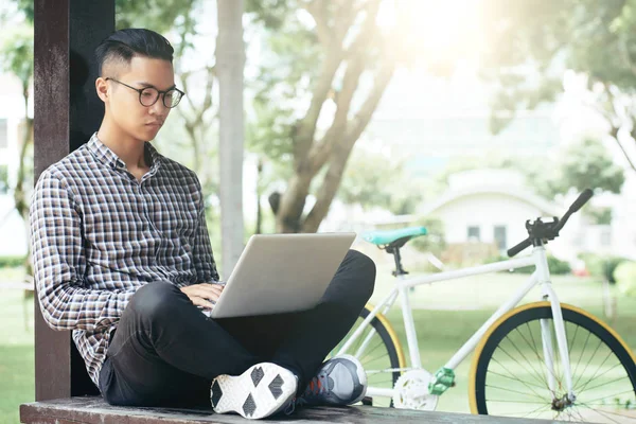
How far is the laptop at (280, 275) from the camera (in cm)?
235.5
